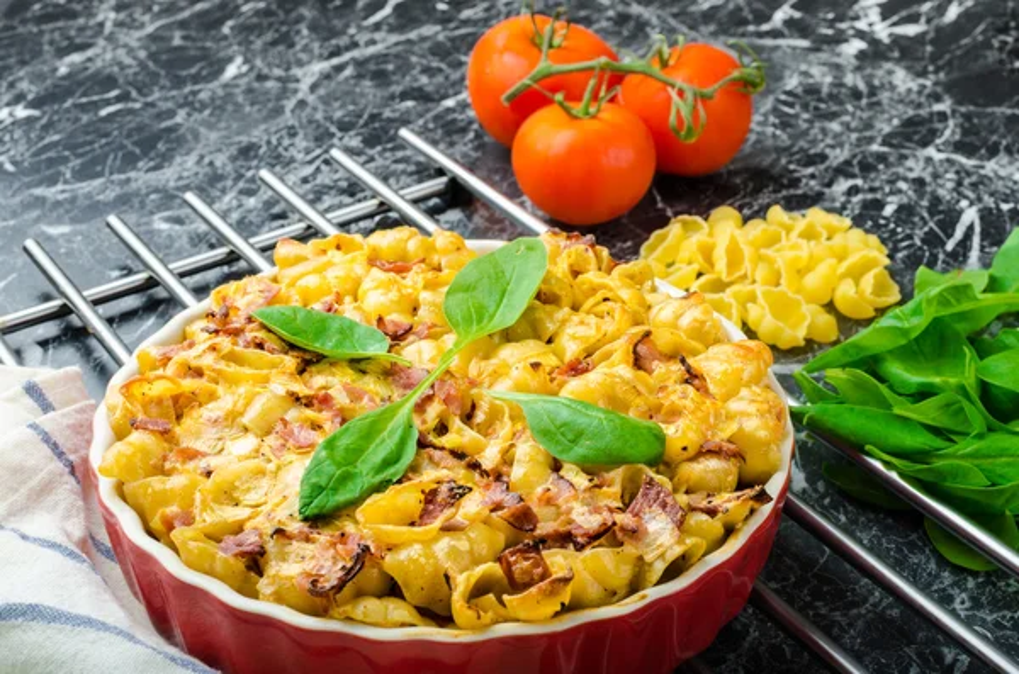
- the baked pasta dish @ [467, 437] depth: 771 millimeters
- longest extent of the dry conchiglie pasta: 126 millimeters
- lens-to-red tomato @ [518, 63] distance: 1146 millimeters
